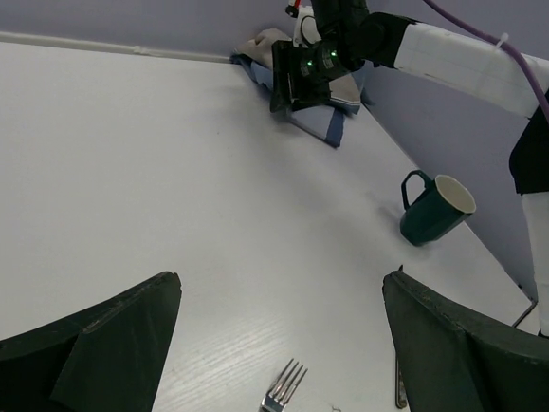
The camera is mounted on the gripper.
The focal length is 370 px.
The distance from the fingertips to the fork is 11 inches.
